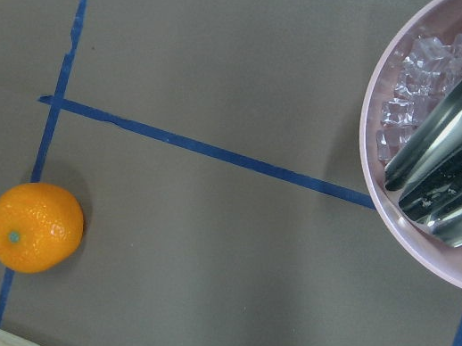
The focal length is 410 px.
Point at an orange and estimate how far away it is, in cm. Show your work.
Position in the image: (35, 224)
Edge pixels: (10, 189), (58, 262)
Size in the image = sqrt((58 - 10)^2 + (262 - 189)^2) = 87 px
Real size ≈ 7.5 cm
Distance from the camera = focal length * real size / size in the image = 410 * 7.5 / 87 = 35.3 cm
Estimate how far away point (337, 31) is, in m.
0.352
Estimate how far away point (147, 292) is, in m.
0.380
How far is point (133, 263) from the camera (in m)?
0.381
